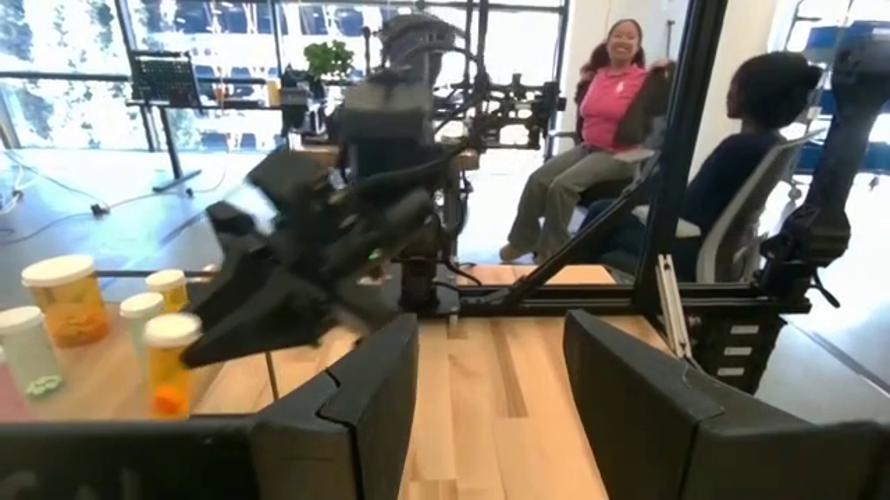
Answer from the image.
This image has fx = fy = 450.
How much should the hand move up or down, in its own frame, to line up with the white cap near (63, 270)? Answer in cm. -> 7.9 cm down
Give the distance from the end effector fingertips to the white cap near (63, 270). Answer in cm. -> 40.5 cm
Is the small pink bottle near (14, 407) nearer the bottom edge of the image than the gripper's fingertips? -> yes
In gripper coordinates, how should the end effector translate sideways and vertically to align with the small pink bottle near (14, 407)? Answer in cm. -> 28.4 cm to the left, then 13.1 cm down
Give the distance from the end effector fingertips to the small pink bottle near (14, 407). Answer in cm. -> 34.0 cm
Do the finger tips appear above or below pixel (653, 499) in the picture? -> above
